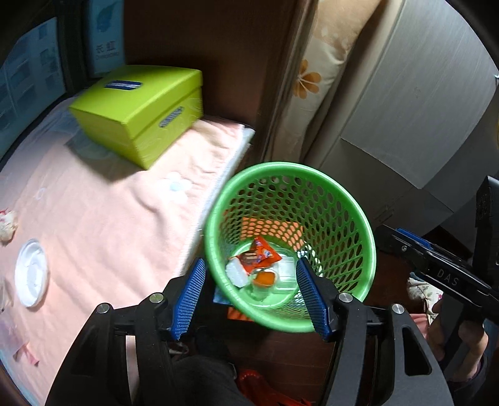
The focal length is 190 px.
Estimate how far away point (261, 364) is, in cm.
56.8
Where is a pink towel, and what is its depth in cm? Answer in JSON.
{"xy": [103, 218], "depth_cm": 18.6}
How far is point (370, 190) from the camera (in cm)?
59.5
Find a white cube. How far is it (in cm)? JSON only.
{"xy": [235, 273], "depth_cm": 40.0}
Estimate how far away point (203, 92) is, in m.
0.277
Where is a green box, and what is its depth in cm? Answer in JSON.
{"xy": [140, 109], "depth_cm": 16.6}
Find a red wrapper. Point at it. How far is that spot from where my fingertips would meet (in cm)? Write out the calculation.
Where the fingertips would meet: at (248, 262), depth ≈ 13.1 cm
Red wrapper: at (260, 254), depth ≈ 44.2 cm
Ahead = object depth − fingertip depth = 44.2 − 13.1 = 31.1 cm
Right of the fingertips ≈ 2.7 cm
Down from the fingertips ≈ 6.4 cm
Straight-line distance = √(ahead² + right² + down²) = √(31.1² + 2.7² + 6.4²) = 31.9 cm
